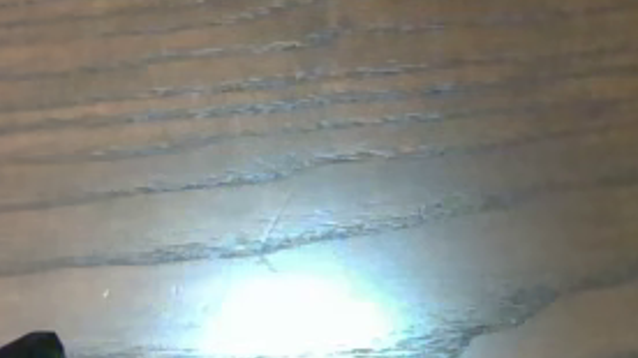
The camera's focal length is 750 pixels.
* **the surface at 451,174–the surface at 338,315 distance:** 0.046 m
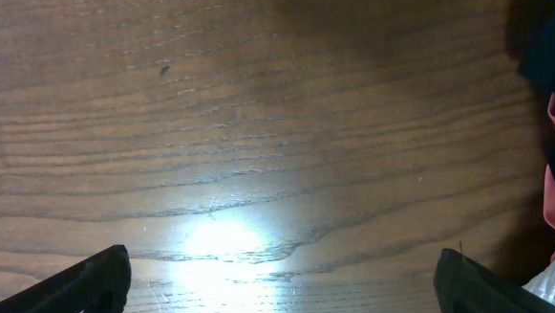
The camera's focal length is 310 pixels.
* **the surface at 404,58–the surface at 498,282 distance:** 0.118 m
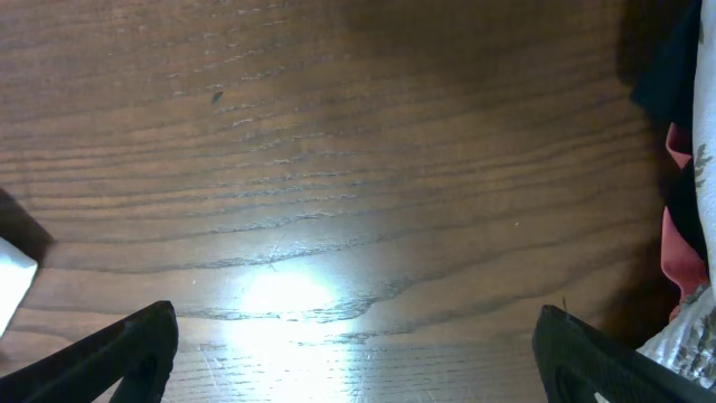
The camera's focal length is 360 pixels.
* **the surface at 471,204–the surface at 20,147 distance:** 0.223 m
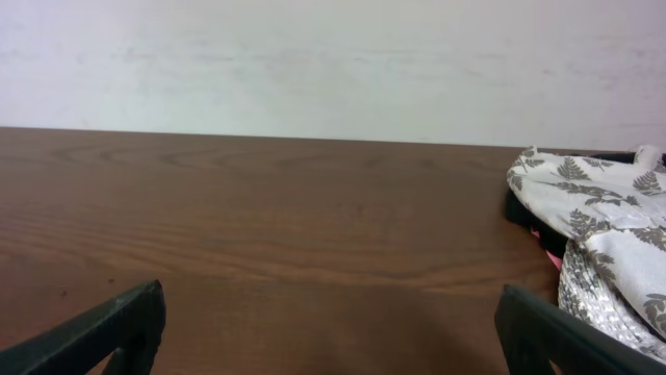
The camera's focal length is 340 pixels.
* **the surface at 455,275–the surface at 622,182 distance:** 0.271 m
